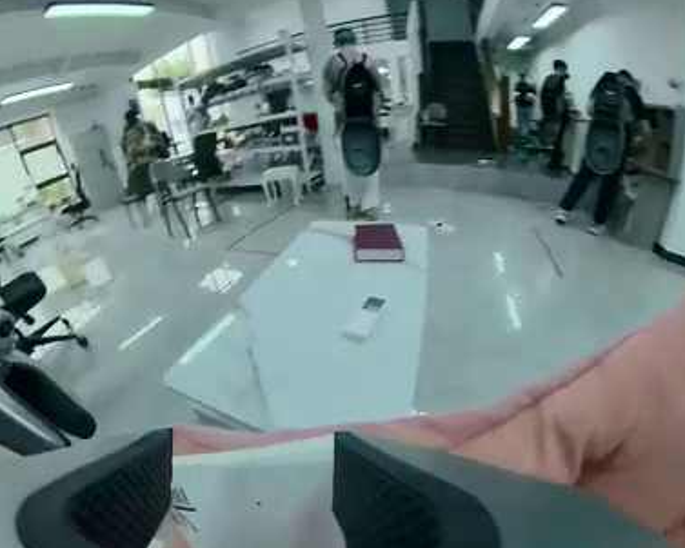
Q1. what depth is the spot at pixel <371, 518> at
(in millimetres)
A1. About 62 millimetres.

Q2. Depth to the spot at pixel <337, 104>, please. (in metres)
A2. Estimated at 2.229 metres.

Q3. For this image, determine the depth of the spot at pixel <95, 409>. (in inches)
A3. That's 37.3 inches.

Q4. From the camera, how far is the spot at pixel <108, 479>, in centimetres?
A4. I'd say 3.5 centimetres.

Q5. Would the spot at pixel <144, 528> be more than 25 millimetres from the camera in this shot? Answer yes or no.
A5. yes

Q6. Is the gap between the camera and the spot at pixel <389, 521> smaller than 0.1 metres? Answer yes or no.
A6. yes

